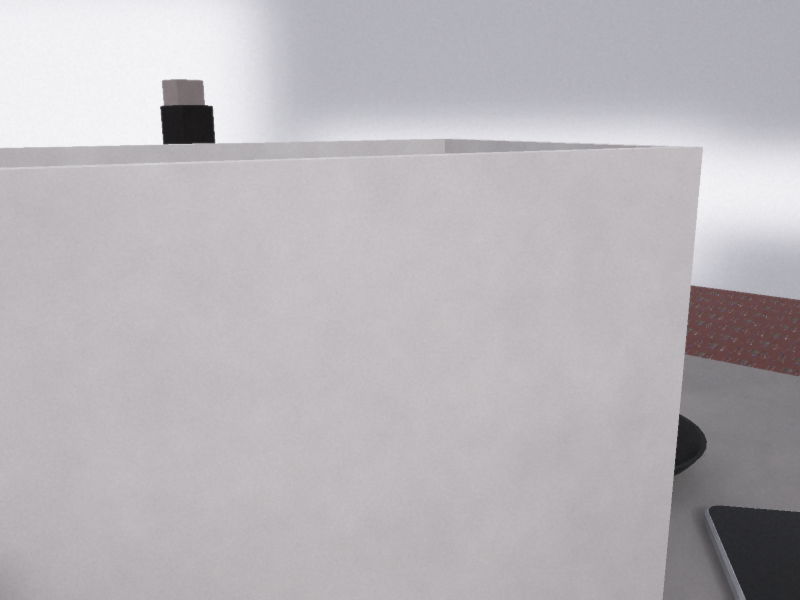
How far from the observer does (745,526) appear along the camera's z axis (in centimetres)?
41.1

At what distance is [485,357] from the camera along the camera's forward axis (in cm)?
27.2

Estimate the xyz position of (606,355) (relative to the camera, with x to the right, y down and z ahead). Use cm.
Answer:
(8.5, 2.3, 30.1)

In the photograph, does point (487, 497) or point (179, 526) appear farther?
point (487, 497)

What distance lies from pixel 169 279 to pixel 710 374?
59.2 cm

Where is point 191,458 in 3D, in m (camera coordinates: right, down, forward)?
(-0.065, 0.049, 0.227)

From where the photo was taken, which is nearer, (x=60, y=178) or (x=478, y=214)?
(x=60, y=178)

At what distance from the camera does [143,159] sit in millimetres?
380

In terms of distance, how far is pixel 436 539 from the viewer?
0.917 ft

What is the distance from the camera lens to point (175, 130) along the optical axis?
2.702 meters

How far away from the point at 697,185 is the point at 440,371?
13.8cm

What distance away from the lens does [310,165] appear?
0.225m

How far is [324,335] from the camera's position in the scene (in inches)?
9.42

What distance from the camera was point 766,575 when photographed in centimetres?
36.7

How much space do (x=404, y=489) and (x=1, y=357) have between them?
14.1 cm

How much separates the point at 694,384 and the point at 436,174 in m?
0.493

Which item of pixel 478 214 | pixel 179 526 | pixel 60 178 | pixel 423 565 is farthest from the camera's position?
pixel 423 565

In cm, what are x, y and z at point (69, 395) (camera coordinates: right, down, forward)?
(-9.3, 2.7, 20.6)

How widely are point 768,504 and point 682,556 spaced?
0.091 metres

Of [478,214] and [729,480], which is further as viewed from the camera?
[729,480]

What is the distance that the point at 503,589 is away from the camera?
11.87 inches

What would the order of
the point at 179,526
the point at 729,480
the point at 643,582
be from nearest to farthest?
the point at 179,526, the point at 643,582, the point at 729,480

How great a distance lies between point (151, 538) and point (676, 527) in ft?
1.037
